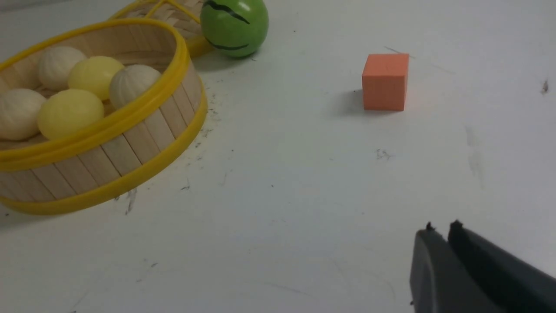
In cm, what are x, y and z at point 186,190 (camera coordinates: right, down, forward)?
(-8.4, 2.2, 33.1)

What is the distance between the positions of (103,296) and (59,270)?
0.051 metres

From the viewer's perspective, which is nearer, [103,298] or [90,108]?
[103,298]

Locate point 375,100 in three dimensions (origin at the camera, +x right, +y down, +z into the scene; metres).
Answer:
(0.078, -0.056, 0.348)

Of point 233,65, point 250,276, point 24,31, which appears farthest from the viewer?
point 24,31

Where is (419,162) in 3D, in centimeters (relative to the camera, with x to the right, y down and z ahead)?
(10.2, -0.1, 30.3)

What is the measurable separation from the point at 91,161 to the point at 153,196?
5.4 centimetres

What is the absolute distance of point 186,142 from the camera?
370mm

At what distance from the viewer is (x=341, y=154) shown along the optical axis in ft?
1.067

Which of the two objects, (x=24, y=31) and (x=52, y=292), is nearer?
(x=52, y=292)

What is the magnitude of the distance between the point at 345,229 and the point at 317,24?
321mm

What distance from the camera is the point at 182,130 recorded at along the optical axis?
0.362 metres

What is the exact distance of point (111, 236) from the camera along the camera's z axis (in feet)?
1.012

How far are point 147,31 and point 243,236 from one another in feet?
0.930

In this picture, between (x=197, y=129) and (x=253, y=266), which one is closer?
(x=253, y=266)

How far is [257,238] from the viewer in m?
0.281

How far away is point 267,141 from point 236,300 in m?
0.151

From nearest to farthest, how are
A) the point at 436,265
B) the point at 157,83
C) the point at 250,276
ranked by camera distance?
the point at 436,265
the point at 250,276
the point at 157,83

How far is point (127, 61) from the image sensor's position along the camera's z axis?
0.462 meters

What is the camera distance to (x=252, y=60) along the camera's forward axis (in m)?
0.470

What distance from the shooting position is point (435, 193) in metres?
0.280

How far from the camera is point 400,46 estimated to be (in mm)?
426

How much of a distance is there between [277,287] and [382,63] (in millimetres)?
209
